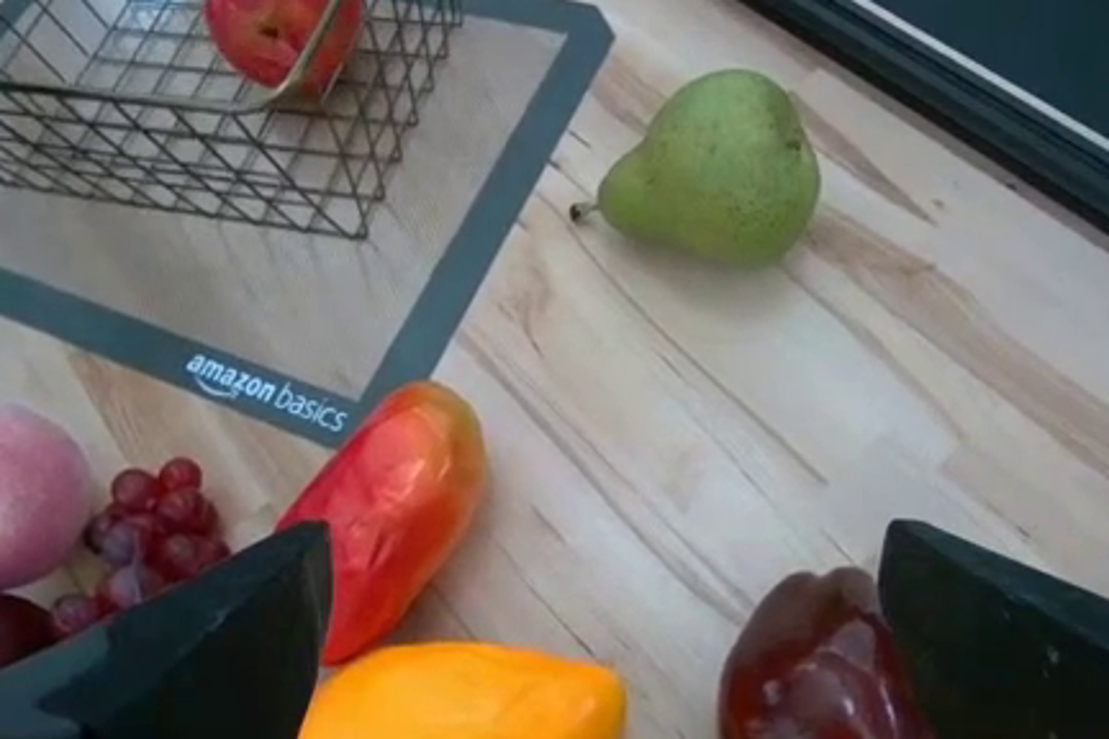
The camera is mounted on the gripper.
To close the gap between the matte green pear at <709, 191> and the red fruit at <132, 483> by moving only the matte green pear, which way should the arm slide it in the image, left or right?

left

Turn the image upside down: which of the red fruit at <132, 483> or the matte green pear would now appear lower?

the matte green pear

If the red fruit at <132, 483> is to end up where the matte green pear is now, must it go left or right in the camera view?

right

